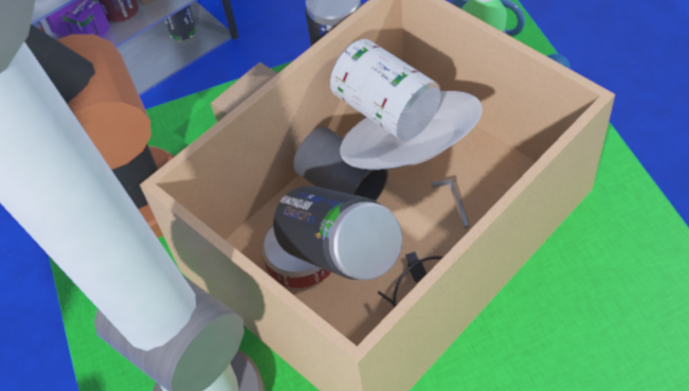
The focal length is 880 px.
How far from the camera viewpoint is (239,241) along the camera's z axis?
3.458ft

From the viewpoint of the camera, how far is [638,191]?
1.049 metres

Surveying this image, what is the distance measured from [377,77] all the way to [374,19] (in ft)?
0.352

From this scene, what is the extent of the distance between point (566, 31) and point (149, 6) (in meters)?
1.050

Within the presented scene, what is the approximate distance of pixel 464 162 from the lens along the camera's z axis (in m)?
1.093

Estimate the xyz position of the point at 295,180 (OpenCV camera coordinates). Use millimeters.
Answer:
(-60, -18, 1099)

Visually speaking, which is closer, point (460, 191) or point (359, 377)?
point (359, 377)

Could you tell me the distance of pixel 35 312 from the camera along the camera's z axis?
1911mm

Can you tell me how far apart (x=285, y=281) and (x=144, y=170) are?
0.676 feet

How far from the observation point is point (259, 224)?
1.066 metres

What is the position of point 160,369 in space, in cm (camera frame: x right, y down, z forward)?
(-15.3, 14.5, 74.3)

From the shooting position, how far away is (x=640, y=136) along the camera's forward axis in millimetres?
2044

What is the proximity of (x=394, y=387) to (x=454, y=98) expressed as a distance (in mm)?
346

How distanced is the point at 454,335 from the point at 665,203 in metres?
0.310

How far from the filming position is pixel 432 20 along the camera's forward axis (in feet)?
3.434

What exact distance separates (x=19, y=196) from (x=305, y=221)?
0.370 metres

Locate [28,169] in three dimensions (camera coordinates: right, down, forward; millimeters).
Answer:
(-183, -15, 519)

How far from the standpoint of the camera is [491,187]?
1068 millimetres

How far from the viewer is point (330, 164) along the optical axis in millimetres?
1006

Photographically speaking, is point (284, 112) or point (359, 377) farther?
point (284, 112)
